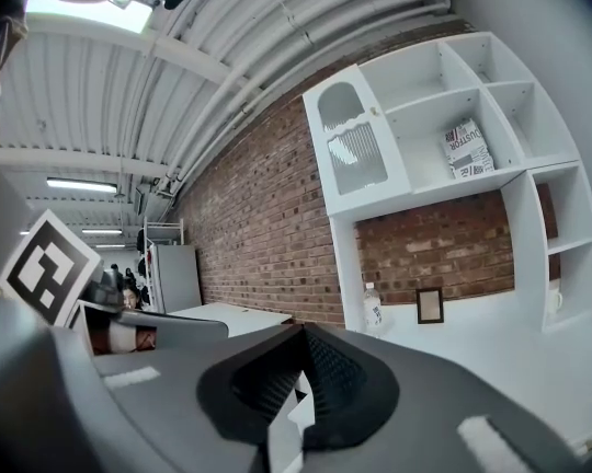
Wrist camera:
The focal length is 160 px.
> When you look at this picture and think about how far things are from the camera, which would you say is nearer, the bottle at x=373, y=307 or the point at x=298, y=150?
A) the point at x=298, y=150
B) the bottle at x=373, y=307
B) the bottle at x=373, y=307
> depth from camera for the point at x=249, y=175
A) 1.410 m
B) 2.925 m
A) 1.410 m
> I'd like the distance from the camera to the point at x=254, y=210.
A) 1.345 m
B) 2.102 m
A) 1.345 m
